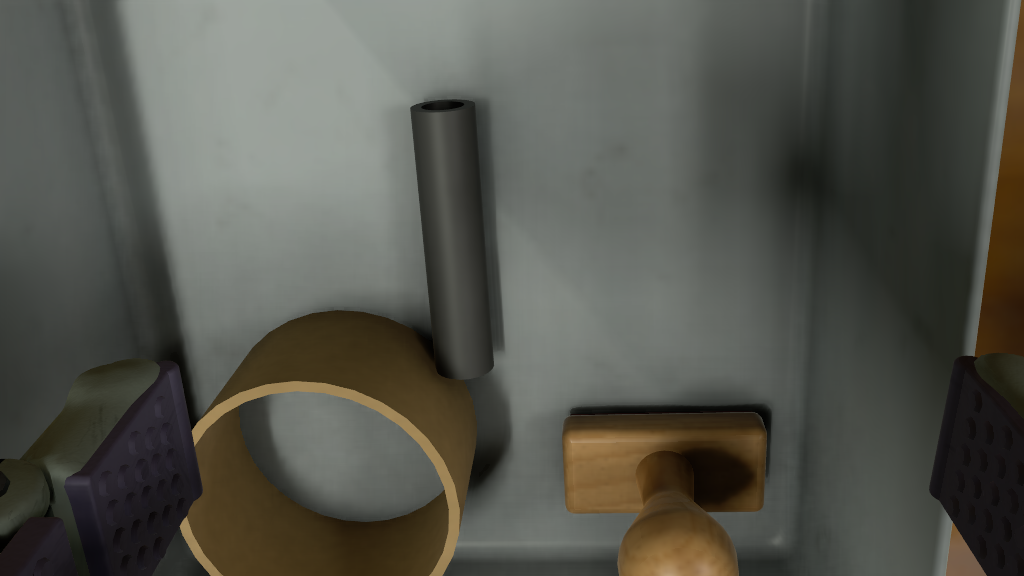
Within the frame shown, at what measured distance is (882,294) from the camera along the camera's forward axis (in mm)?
227

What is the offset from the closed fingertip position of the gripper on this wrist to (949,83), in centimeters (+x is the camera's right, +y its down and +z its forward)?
(7.6, -5.8, 4.6)

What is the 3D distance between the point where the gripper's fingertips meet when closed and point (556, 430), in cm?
17.7

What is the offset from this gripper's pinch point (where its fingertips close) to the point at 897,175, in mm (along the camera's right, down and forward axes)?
(78, -44, 75)

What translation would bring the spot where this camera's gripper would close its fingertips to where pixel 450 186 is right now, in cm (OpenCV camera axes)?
(-2.4, -4.7, 12.7)

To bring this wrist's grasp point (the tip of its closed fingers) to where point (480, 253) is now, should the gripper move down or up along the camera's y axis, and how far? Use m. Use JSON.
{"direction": "up", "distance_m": 0.029}

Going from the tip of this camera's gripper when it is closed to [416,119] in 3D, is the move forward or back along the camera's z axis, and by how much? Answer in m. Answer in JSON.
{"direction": "forward", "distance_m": 0.124}

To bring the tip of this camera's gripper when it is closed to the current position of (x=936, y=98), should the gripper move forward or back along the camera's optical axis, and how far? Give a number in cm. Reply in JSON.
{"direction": "forward", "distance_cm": 5.2}

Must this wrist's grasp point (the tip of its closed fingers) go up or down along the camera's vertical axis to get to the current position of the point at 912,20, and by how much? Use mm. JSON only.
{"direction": "up", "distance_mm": 75}

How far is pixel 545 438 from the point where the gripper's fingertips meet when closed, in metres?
0.18

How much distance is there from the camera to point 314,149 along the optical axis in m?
0.28

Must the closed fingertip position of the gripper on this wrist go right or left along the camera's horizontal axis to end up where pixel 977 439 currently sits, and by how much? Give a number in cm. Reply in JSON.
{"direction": "right", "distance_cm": 5.3}

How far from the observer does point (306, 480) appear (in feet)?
1.07

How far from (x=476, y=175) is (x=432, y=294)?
0.04m

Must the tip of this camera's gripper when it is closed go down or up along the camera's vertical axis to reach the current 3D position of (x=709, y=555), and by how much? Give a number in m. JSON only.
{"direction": "down", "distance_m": 0.048}

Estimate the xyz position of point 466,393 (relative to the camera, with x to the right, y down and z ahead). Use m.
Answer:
(-0.014, 0.033, 0.306)

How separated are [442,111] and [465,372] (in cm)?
7.8

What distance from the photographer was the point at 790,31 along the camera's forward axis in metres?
0.26

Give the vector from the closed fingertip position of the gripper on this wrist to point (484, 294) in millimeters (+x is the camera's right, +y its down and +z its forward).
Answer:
(-15, -17, 144)

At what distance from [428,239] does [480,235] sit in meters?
0.01
